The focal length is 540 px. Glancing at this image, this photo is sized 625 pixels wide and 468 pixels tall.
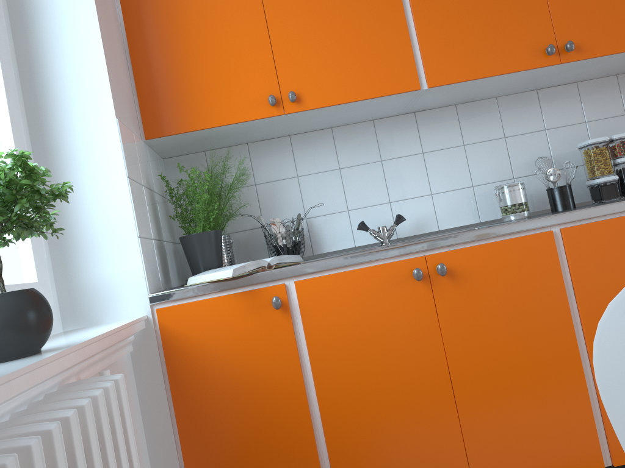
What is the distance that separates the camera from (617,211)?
1700mm

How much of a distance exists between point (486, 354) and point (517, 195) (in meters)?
0.78

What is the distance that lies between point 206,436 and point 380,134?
1.43 m

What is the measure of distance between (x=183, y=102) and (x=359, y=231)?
910mm

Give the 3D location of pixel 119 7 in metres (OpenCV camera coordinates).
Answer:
(-0.65, -0.82, 2.01)

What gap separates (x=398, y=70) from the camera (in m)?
2.02

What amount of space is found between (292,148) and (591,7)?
1281mm

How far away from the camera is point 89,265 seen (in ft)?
5.35

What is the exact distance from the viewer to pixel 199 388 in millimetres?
1620

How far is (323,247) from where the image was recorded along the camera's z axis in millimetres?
2332

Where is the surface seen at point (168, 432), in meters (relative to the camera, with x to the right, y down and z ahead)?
(-0.38, 0.61, 1.61)

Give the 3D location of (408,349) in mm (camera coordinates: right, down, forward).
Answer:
(343, 371, 1650)

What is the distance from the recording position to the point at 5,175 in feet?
3.53

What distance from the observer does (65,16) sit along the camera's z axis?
1.67 meters

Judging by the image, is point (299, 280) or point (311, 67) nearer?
point (299, 280)

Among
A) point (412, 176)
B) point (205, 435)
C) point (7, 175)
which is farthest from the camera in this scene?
point (412, 176)

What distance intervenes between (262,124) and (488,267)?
98 cm

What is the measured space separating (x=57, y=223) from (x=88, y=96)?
0.40 meters

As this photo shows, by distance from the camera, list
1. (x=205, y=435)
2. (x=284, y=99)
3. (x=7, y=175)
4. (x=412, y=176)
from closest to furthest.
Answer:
(x=7, y=175)
(x=205, y=435)
(x=284, y=99)
(x=412, y=176)

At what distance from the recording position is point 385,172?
2.36m

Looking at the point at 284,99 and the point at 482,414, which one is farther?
the point at 284,99

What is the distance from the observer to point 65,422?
81 cm

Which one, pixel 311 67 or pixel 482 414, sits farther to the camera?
pixel 311 67
